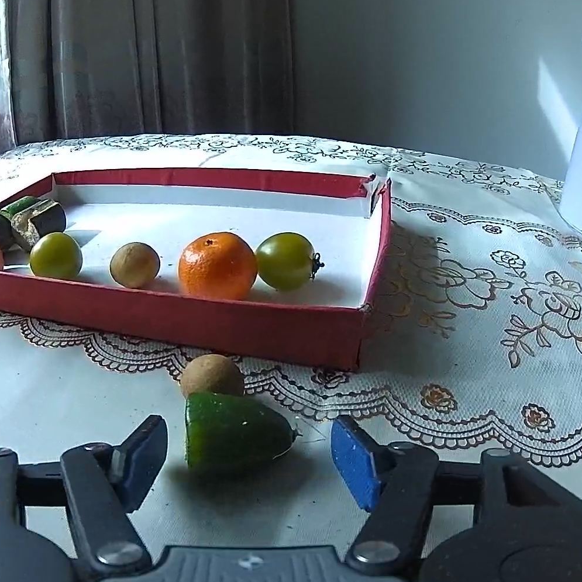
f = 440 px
Prompt: Towing the green tomato @ (x=286, y=259) and the green cut fruit @ (x=236, y=434) away from the lens together, is the green tomato @ (x=286, y=259) the trailing one?
Response: no

Prompt: If this image were mirrored top-to-bottom, would the small brown fruit @ (x=135, y=264) then be to the right or left of the green tomato @ (x=286, y=259)?
Response: left

Prompt: Which edge should a side-to-side scan start from, right or left, if the small brown fruit @ (x=135, y=264) is meant to come after the green cut fruit @ (x=236, y=434)?
Response: right

Prompt: Adding atmospheric haze in post, where far objects fade toward gray, which of the green cut fruit @ (x=236, y=434) or the green tomato @ (x=286, y=259) would fade more toward gray?
Response: the green tomato

